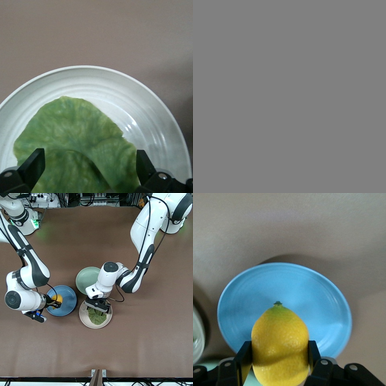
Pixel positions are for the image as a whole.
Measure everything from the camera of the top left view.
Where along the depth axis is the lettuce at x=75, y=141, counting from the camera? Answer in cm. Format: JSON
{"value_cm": 15.6}
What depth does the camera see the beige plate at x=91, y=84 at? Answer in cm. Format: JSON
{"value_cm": 18.5}
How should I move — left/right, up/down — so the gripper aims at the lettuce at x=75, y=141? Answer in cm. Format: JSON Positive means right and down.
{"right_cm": -1.5, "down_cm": -2.0}
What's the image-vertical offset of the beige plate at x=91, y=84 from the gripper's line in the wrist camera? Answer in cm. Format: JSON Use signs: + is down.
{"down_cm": -7.7}
